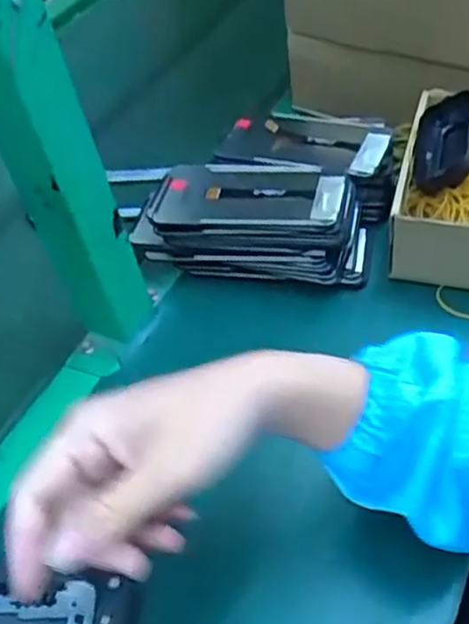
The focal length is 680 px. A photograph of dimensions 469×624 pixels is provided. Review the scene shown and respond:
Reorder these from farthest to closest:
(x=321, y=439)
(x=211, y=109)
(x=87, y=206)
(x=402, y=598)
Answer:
(x=211, y=109) > (x=87, y=206) > (x=402, y=598) > (x=321, y=439)

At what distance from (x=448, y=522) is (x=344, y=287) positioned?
265mm

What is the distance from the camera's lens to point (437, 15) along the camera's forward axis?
66.8cm

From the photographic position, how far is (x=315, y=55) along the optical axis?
731 millimetres

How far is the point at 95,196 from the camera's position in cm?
49.2

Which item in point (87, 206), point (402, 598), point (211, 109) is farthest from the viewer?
point (211, 109)

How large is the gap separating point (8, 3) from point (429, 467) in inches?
12.80

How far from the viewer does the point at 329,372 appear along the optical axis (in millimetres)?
361

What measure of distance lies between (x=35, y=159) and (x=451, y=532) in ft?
1.11

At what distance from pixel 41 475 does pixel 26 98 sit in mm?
218

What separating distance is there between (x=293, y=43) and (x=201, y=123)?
1.105ft

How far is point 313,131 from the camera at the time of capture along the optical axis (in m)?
0.66

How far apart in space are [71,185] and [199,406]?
0.665 ft

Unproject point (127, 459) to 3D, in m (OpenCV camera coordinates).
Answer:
(-0.048, 0.072, 0.335)

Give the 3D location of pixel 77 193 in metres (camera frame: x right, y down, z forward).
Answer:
(-0.096, -0.074, 0.477)

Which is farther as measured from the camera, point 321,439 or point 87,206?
point 87,206

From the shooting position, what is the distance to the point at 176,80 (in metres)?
1.04

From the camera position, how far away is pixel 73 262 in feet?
1.72

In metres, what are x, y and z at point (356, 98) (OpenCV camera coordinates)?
(0.138, -0.232, 0.758)

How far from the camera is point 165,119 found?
1.06 m

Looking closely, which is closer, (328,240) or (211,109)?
(328,240)

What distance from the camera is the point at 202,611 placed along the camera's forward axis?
16.12 inches
